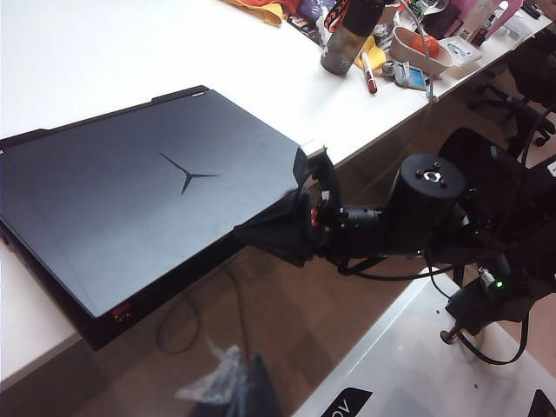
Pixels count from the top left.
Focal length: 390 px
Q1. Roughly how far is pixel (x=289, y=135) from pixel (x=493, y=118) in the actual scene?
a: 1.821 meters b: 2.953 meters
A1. b

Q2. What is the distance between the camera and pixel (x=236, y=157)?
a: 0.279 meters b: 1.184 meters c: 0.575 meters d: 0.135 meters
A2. c

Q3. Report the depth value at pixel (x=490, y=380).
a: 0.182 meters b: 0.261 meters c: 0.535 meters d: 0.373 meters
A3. c

